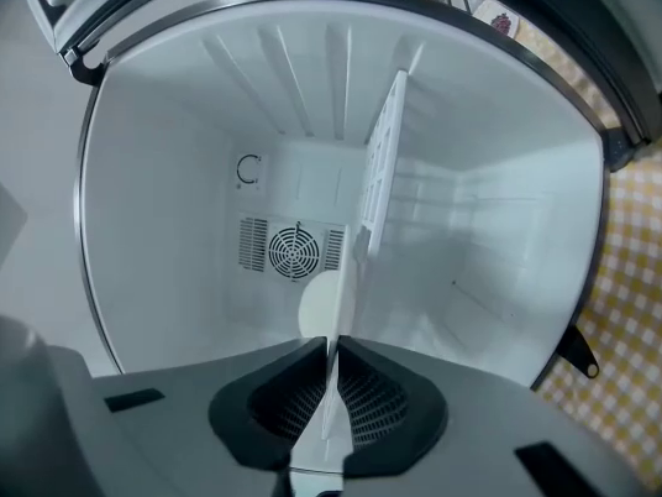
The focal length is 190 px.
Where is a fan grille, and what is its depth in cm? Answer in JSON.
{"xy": [294, 252], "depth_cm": 28.3}
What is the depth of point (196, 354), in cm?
23.4
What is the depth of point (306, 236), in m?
0.280
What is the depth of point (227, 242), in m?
0.293
